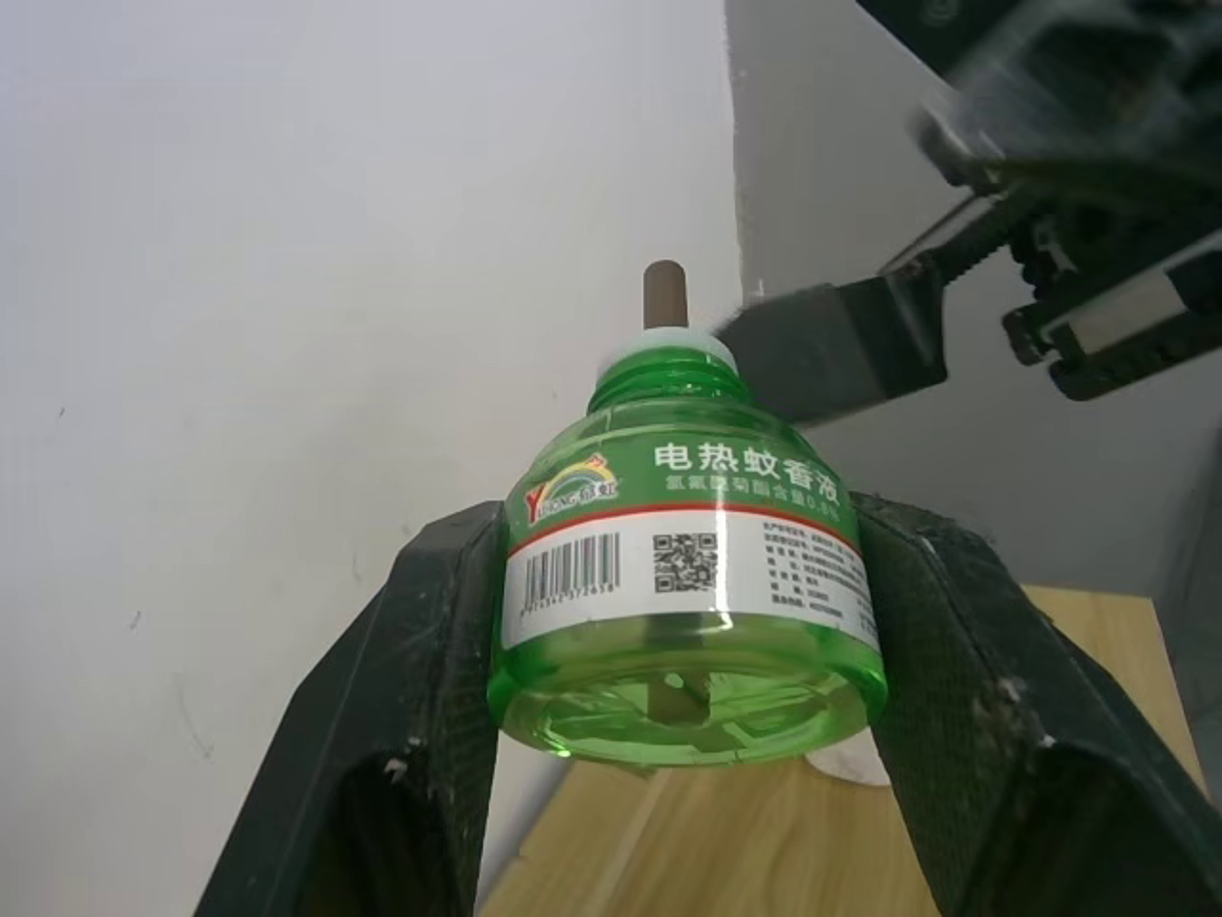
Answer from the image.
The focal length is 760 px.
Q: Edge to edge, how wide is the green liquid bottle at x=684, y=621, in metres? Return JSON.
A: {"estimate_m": 0.037}
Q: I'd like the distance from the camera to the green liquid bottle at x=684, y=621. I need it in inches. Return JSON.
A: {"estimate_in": 2.6}
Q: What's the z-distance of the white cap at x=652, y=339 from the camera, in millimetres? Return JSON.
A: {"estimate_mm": 104}
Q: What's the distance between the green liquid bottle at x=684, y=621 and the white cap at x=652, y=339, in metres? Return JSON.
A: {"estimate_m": 0.048}
